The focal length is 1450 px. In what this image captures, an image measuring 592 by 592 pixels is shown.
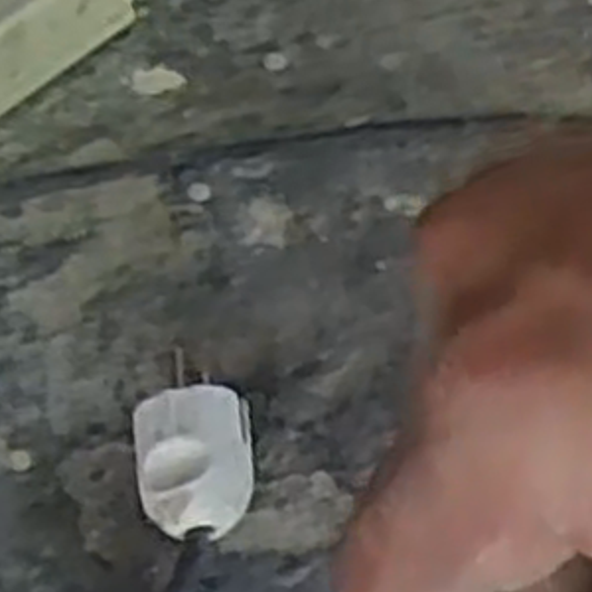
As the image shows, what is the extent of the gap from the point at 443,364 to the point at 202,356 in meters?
0.33

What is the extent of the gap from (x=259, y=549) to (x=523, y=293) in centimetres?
29.6

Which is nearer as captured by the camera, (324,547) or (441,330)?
(441,330)

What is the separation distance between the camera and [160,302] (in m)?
0.52

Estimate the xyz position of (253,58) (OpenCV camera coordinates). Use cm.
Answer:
(-1.7, -9.8, 60.1)

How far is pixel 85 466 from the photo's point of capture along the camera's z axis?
482 millimetres

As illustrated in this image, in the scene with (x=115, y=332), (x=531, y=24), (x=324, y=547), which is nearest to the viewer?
(x=324, y=547)

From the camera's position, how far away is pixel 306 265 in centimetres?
52.7

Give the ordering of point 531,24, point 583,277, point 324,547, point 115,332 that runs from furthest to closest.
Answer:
point 531,24 > point 115,332 > point 324,547 > point 583,277

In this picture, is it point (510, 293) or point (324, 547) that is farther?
point (324, 547)

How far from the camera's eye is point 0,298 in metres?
0.52

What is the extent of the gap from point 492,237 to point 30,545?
1.016 feet

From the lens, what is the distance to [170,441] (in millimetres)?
449

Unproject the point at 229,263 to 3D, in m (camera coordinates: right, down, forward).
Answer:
(-0.024, -0.012, 0.530)

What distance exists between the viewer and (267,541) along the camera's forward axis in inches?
18.30

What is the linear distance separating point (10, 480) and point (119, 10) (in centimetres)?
22.0

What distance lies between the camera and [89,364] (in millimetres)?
505

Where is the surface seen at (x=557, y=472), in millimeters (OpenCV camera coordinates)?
(31, 21, 171)

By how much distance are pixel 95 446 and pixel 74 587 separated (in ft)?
0.16

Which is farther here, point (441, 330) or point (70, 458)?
point (70, 458)

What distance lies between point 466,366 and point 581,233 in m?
0.02

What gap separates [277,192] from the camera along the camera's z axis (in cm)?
54.8

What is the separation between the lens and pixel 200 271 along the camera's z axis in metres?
0.53
